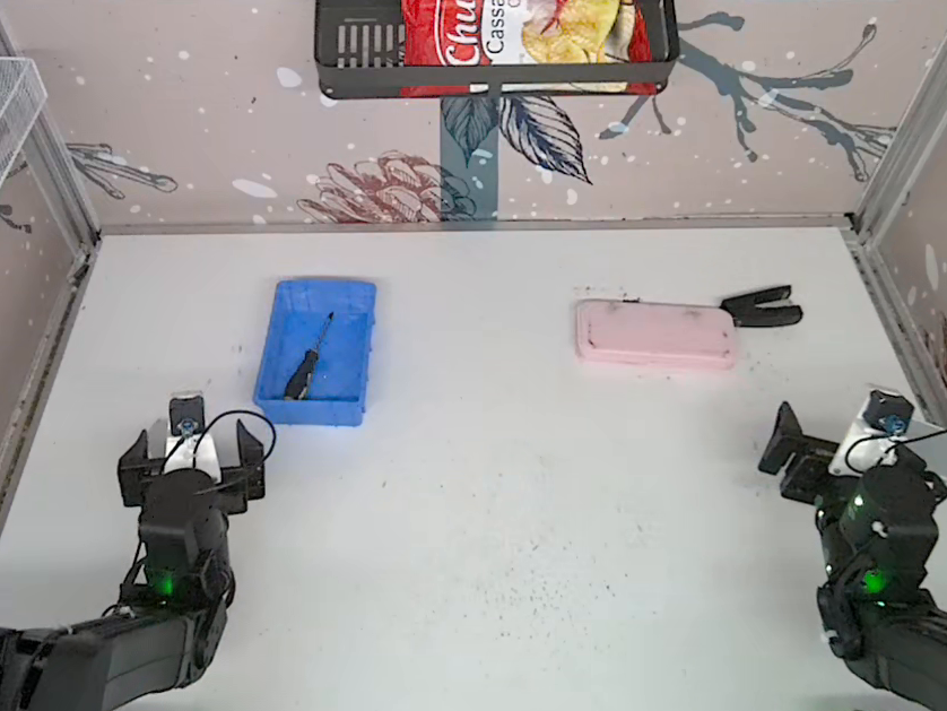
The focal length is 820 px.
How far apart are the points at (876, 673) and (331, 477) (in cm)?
57.7
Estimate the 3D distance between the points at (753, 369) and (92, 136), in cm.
95.2
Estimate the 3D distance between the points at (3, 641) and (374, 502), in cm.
50.7
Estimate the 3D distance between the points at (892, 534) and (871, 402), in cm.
14.2
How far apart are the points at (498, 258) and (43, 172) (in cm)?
66.6
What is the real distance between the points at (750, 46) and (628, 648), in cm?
74.2
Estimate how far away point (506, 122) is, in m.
1.150
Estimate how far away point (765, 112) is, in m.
1.139
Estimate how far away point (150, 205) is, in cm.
124.7
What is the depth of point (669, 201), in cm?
125.3
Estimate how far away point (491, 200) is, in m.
1.247
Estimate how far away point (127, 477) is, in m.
0.803
